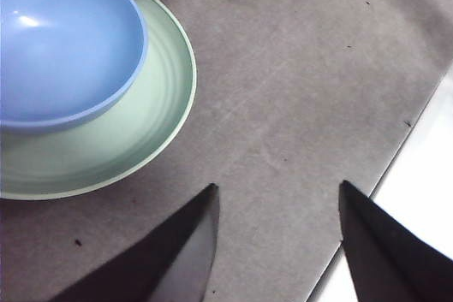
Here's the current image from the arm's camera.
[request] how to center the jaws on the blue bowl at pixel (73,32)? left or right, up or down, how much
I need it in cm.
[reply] left: 15.6 / up: 1.7
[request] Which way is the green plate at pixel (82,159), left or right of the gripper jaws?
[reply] left
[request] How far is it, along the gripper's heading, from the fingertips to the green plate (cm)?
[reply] 14.7
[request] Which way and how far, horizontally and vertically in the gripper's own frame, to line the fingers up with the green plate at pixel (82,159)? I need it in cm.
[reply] left: 14.5 / down: 6.9
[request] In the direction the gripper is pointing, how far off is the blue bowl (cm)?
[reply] 18.6
